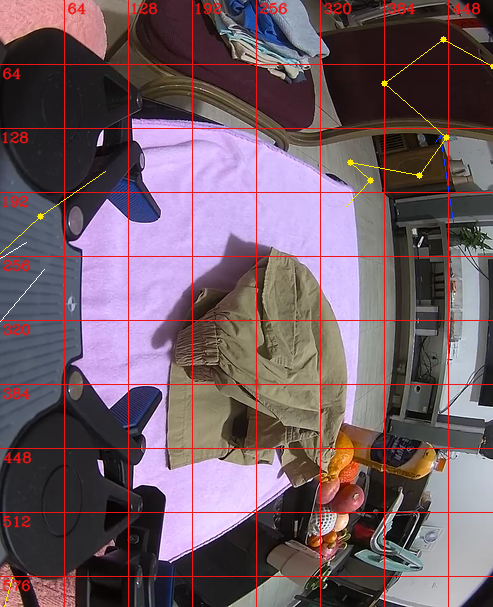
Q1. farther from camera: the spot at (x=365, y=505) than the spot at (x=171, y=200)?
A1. yep

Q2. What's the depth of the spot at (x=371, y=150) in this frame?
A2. 1.78 m from the camera.

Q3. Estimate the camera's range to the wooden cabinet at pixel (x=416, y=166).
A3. 1.58 m from the camera.

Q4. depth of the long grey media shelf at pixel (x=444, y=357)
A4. Maybe 1.68 m.

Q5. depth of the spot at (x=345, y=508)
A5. Close to 0.49 m.

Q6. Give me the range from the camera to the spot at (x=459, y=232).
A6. That's 1.58 m.

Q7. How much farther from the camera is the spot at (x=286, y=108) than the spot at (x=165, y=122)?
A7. It's 0.11 m deeper.

